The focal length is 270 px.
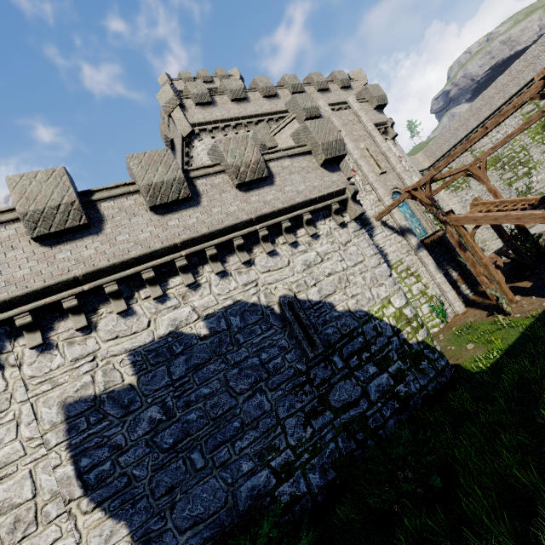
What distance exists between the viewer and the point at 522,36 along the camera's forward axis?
261 feet

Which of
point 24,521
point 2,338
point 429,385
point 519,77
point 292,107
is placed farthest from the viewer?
point 519,77

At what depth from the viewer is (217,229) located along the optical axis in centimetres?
893

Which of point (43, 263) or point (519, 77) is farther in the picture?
point (519, 77)

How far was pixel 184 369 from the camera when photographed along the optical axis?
25.3 feet

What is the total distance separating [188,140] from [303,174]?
42.9 ft

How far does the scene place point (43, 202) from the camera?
7.15 metres

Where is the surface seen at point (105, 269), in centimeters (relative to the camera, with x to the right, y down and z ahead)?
(-462, -8, 752)

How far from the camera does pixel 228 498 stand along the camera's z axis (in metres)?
6.97

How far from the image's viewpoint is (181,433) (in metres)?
7.16

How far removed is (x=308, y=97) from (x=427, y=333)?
1658 cm

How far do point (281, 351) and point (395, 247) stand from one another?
12241 millimetres

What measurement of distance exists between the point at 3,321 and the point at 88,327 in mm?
1745

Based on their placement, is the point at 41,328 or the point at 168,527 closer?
the point at 168,527

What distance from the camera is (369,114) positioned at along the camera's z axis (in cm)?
2077

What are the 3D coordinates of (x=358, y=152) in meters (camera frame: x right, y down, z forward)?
(5.86, -8.26, 18.67)

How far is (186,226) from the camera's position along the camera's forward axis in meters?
8.70

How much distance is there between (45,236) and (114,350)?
3.52 m

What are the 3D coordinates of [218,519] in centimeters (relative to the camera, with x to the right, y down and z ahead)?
(-134, 614, 676)

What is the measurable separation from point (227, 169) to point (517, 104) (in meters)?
11.1

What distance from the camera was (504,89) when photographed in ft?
100.0

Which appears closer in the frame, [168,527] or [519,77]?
[168,527]

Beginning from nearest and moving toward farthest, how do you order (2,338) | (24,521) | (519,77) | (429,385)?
1. (24,521)
2. (2,338)
3. (429,385)
4. (519,77)
